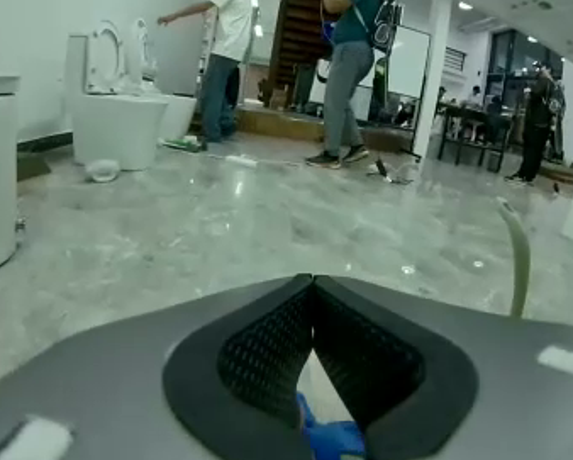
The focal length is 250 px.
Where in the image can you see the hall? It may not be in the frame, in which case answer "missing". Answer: [350, 60]
